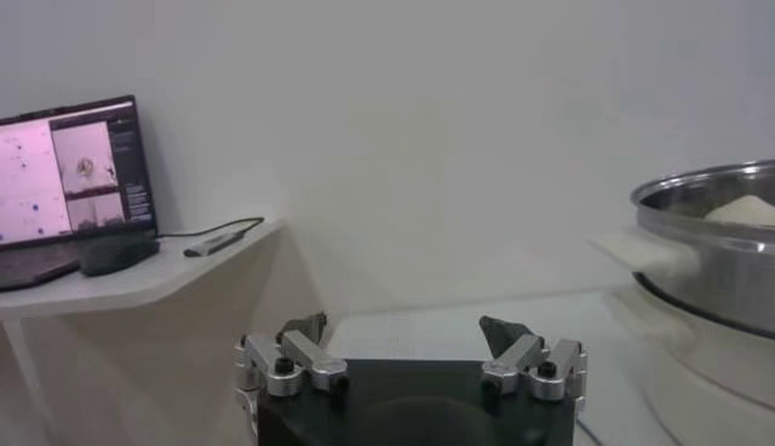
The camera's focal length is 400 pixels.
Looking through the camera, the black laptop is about 29.1 in away.
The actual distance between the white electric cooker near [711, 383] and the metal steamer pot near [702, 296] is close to 2.9 in.
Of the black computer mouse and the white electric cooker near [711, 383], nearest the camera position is the white electric cooker.
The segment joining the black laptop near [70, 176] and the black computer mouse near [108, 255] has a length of 13.6 in.
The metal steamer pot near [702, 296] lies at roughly 11.4 in from the camera.
